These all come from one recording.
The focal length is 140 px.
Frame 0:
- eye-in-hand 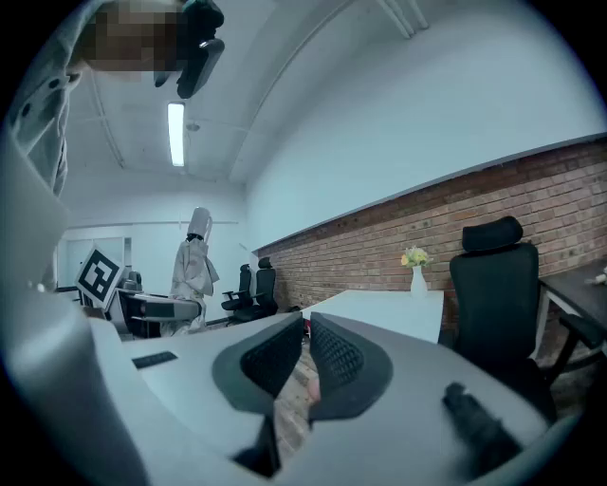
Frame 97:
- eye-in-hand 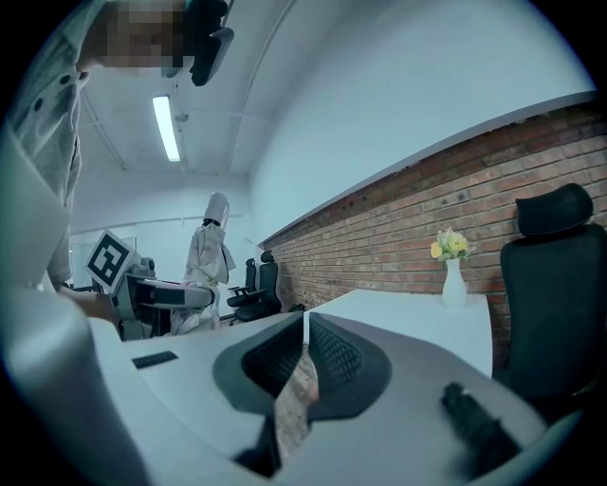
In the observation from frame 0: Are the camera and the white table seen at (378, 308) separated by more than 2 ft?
Yes
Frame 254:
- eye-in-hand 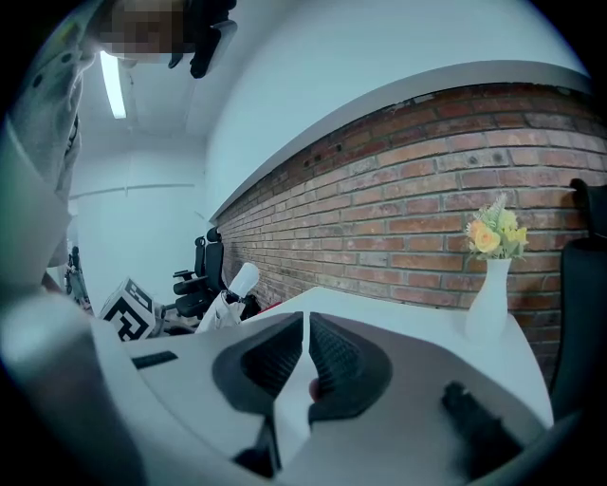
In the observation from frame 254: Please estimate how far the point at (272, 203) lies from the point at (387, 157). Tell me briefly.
It comes to 2.4 ft.
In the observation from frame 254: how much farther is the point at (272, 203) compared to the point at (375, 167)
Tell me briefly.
Around 1.7 ft, I think.
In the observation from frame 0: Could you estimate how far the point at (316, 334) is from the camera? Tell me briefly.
Looks like 0.3 ft.
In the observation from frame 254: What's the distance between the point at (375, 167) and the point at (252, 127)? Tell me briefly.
Around 2.8 ft.
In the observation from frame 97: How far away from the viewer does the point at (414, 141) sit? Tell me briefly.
Its depth is about 1.5 ft.
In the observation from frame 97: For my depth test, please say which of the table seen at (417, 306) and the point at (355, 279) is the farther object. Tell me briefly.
The point at (355, 279) is the more distant one.
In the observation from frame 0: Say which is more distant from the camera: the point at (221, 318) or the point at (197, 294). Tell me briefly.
The point at (221, 318) is farther.
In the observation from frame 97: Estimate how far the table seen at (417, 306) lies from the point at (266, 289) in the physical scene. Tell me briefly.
I'd say 5.4 ft.
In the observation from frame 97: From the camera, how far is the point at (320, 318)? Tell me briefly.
Roughly 0.3 ft.
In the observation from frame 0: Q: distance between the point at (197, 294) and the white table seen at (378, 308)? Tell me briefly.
I get 3.0 ft.
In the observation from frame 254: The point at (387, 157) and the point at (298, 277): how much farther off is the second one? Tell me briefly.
The gap is 1.4 ft.
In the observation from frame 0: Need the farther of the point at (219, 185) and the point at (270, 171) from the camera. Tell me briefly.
That's the point at (219, 185).
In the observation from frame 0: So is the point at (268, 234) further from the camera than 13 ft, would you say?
No
